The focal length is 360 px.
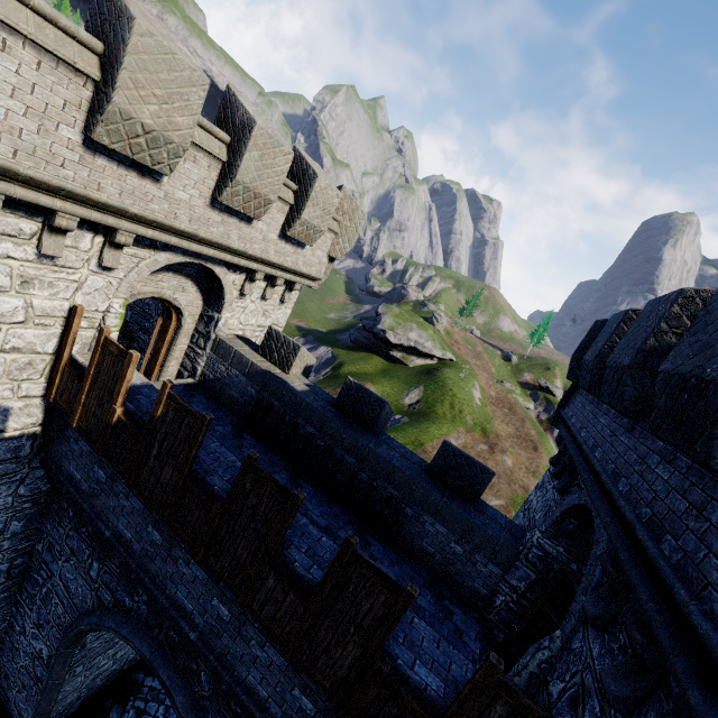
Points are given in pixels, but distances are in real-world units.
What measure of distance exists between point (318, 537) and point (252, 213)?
7352mm

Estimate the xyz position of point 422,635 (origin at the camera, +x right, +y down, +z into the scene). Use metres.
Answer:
(0.95, 4.13, 5.36)

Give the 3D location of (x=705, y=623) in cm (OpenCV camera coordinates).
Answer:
(211, 161, 219)

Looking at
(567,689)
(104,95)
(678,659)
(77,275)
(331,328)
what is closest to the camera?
(678,659)

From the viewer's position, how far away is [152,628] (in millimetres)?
7250

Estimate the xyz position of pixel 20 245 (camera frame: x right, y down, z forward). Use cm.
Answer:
(-576, -194, 611)

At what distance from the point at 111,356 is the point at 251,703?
6395 mm

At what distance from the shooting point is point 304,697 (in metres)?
5.41

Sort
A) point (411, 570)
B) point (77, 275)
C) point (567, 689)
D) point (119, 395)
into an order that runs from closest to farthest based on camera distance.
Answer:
point (567, 689) < point (119, 395) < point (77, 275) < point (411, 570)

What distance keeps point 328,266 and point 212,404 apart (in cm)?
625

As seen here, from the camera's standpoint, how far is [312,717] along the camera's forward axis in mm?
5359

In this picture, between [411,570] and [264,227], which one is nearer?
[411,570]

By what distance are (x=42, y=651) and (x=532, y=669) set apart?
12.1 meters

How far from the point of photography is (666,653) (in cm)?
247

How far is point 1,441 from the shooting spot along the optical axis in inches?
295

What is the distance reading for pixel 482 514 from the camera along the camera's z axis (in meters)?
8.33

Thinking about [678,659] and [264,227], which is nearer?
[678,659]

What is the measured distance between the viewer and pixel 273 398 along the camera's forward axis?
9992 millimetres

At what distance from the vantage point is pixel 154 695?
12000 millimetres

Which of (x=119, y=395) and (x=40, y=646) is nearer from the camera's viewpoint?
(x=119, y=395)

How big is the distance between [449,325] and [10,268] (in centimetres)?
6624

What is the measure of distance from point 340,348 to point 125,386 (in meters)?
48.0

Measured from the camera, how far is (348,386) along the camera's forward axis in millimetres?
9727
